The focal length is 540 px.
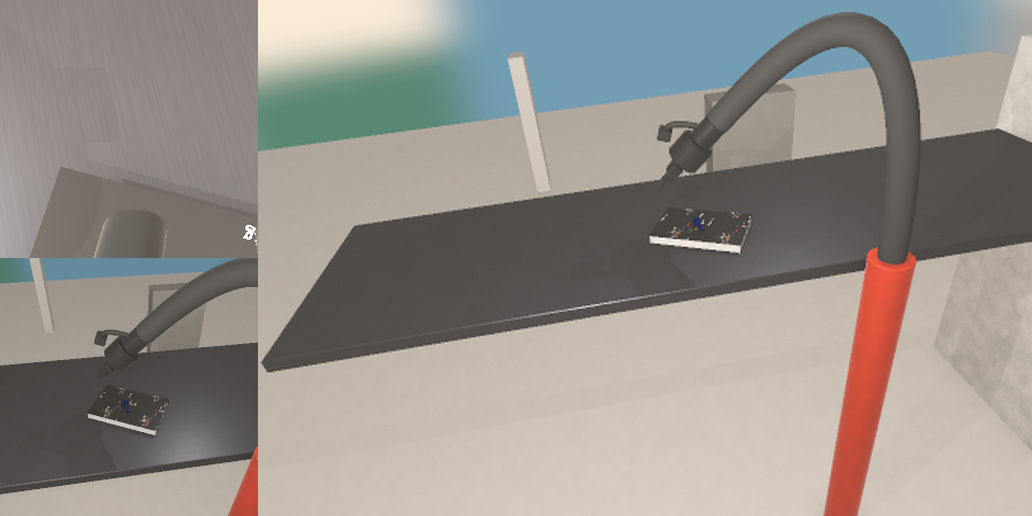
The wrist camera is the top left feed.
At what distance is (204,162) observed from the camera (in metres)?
0.234

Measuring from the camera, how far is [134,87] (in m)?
0.247

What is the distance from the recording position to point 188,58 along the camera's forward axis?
24.9 centimetres

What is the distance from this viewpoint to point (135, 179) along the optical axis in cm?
23.5
